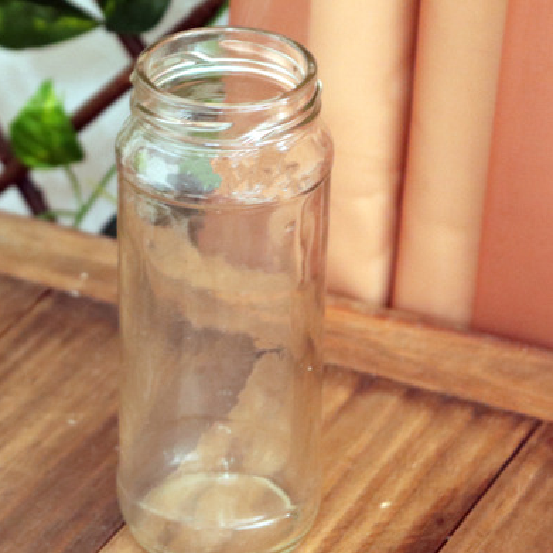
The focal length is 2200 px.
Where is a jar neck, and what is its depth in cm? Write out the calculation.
Location: (225, 86)
Opposite edges: (133, 85), (318, 86)
Size in the image = √((318 - 133)² + (86 - 85)²) = 185 px
Actual size ≈ 5.6 cm
Distance = focal length · actual size / size in the image = 2200 · 5.6 / 185 = 66.6 cm
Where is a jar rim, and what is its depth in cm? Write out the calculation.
Location: (243, 36)
Opposite edges: (136, 65), (317, 68)
Size in the image = √((317 - 136)² + (68 - 65)²) = 181 px
Actual size ≈ 5.4 cm
Distance = focal length · actual size / size in the image = 2200 · 5.4 / 181 = 65.6 cm
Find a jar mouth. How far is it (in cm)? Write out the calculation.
Location: (228, 61)
Opposite edges: (136, 62), (316, 65)
Size in the image = √((316 - 136)² + (65 - 62)²) = 180 px
Actual size ≈ 5.5 cm
Distance = focal length · actual size / size in the image = 2200 · 5.5 / 180 = 67.2 cm
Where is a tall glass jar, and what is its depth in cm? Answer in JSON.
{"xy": [222, 296], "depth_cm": 71.1}
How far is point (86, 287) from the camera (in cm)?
82.9
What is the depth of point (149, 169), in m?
0.668
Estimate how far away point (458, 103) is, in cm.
76.0
